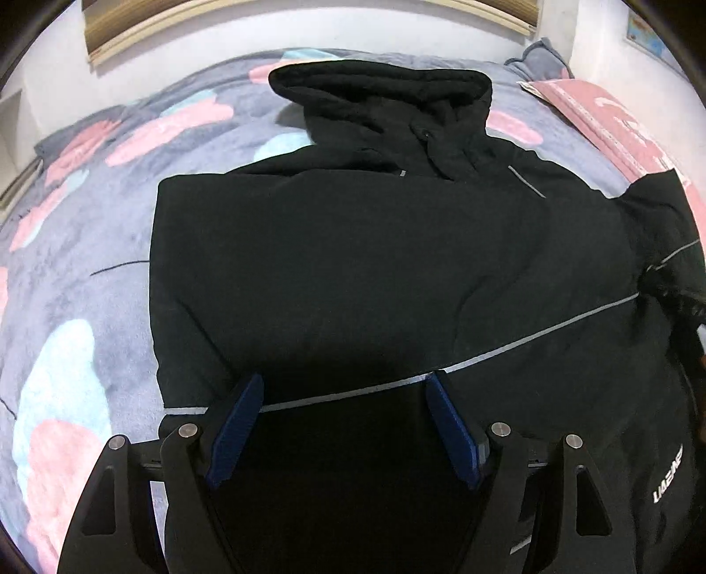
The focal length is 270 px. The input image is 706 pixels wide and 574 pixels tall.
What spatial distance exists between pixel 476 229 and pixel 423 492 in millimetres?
142

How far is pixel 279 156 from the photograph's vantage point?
0.18 metres

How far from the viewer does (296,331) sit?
0.12 meters

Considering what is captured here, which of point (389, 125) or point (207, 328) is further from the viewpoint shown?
point (389, 125)

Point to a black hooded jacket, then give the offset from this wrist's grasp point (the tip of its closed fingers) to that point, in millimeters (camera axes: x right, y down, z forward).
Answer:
[353, 247], offset (3, -61, 1)

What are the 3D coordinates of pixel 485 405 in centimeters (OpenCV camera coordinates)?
(6.5, 4.9, 10.9)

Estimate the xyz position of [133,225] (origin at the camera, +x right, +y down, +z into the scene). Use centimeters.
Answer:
(-20.4, -7.2, 19.2)

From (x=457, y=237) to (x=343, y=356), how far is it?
9.2cm

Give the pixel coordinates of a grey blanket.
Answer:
(88, 230)

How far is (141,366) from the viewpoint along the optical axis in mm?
126

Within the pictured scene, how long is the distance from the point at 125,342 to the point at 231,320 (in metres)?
0.10

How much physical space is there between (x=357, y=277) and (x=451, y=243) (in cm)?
5.8

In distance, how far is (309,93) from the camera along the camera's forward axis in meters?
0.23

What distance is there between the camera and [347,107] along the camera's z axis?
0.23 m

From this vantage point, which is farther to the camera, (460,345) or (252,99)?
(252,99)

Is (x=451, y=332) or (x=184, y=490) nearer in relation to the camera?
(x=184, y=490)

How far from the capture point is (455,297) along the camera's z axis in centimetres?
12.9

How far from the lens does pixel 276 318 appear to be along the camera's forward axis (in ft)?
0.38

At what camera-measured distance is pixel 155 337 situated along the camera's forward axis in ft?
0.36
